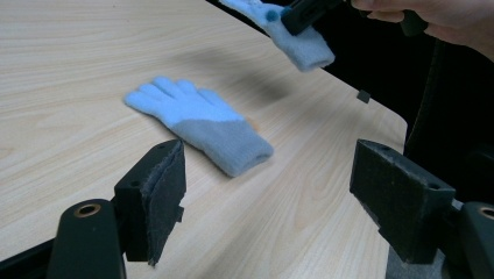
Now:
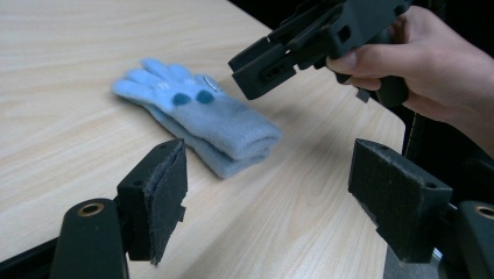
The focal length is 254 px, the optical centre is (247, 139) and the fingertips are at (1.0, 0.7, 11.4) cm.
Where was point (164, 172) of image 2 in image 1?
[174, 158]
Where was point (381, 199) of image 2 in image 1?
[368, 183]
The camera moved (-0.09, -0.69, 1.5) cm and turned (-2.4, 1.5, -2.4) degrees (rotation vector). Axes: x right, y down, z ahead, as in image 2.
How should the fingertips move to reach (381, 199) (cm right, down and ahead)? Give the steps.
Same point in image 1: (368, 183)
Lens distortion: small
With the camera's turn undone = (368, 183) rotated by (2.4, -1.5, 2.4) degrees = (357, 176)
Parallax in x = 357 - 381 = -24 px
Pixels from centre = 357 - 247 = 110 px
Depth = (focal length * move right - pixels from centre * move ahead) / parallax = (254 * (-0.09) - 110 * 1.5) / (-24) = (-22.86 - 165) / (-24) = -187.86 / (-24) = 7.8 cm
Right of the camera = (x - centre x) * depth / focal length = (381 - 247) * 7.8 / 254 = 4.1 cm
Down from the camera = (y - centre y) * depth / focal length = (199 - 139) * 7.8 / 254 = 1.8 cm
Offset = (right, down, depth) - fingertips = (4.1, 1.8, 7.8) - (1.0, 0.7, 11.4) = (3.1, 1.1, -3.6) cm
Would the fingertips close on that exact spot? maybe
